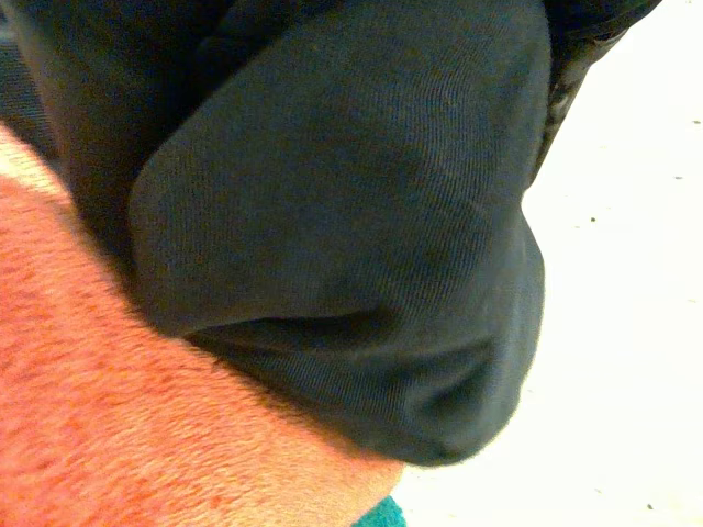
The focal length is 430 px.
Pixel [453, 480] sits 499 mm from the camera.
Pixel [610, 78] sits 540 mm from the camera.
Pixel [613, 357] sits 489 mm from the camera.
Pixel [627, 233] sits 507 mm from the camera.
